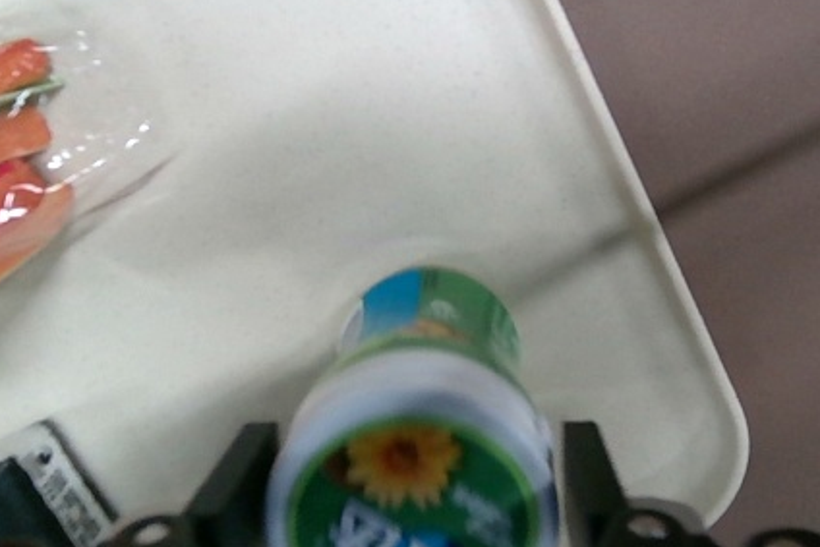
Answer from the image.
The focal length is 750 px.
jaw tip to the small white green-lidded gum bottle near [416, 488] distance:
22 millimeters
